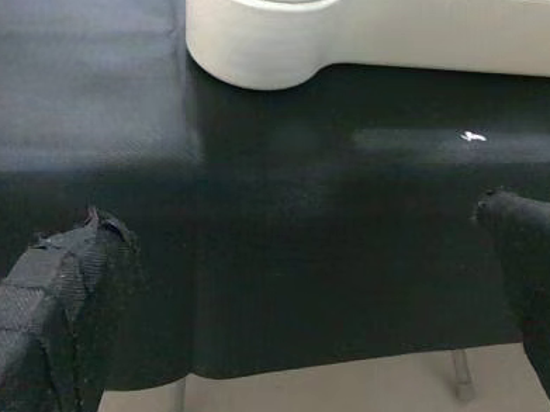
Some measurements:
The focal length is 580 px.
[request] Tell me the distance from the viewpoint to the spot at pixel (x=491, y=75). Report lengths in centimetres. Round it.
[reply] 24cm
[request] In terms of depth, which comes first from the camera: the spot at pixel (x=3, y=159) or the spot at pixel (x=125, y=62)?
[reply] the spot at pixel (x=3, y=159)
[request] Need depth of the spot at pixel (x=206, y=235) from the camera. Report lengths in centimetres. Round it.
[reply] 20cm
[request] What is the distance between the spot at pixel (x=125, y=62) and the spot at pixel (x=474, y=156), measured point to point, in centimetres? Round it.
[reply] 13cm
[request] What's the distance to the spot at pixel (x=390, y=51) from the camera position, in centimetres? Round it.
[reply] 22cm
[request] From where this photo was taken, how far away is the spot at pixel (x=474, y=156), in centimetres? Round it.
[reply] 21cm
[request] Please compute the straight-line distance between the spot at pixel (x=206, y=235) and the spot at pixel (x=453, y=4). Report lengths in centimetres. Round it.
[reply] 12cm
